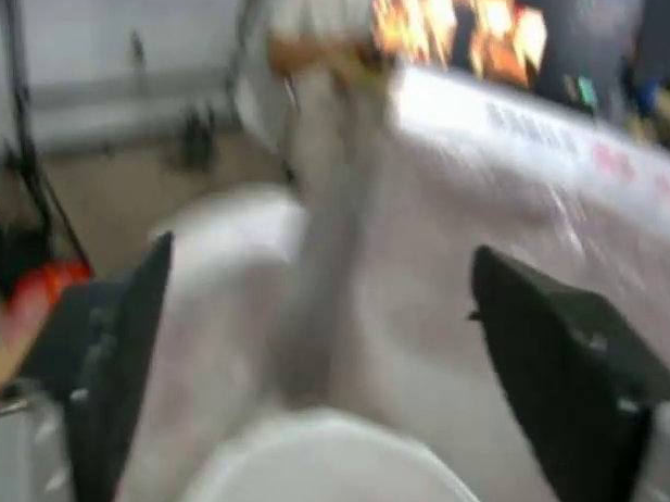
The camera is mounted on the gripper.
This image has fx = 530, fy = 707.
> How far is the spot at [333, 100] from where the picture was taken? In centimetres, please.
191.1
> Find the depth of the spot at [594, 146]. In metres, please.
0.345
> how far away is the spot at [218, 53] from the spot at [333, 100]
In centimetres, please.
192.8
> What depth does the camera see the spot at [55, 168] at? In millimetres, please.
2695
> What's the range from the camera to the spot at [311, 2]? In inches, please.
79.3
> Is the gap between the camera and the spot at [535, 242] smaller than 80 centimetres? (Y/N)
Y
